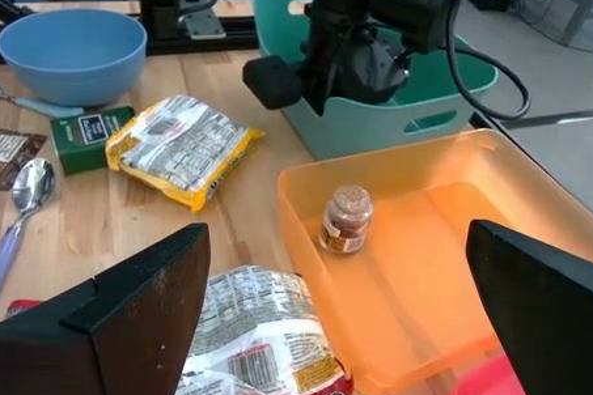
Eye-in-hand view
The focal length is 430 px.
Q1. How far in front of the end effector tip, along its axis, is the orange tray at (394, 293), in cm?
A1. 21.2 cm in the pointing direction.

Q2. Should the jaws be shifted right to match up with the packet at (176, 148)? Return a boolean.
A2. False

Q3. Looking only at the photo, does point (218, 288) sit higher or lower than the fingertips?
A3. Point (218, 288) is lower in the photo.

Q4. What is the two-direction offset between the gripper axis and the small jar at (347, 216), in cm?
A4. It's 2.1 cm right and 10.3 cm down.

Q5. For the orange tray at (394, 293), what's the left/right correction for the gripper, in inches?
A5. 2.5 in right, more or less.

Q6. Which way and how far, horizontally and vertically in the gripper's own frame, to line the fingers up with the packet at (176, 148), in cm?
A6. It's 13.9 cm left and 6.6 cm down in the gripper's frame.

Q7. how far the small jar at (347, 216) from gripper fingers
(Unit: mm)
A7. That's about 247 mm.

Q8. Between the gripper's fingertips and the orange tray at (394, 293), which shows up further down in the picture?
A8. In the picture, the orange tray at (394, 293) appears further down.

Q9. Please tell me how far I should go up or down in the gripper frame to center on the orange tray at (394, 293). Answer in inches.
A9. It's 6.7 in down.

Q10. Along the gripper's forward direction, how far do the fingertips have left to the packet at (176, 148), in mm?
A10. Close to 295 mm.

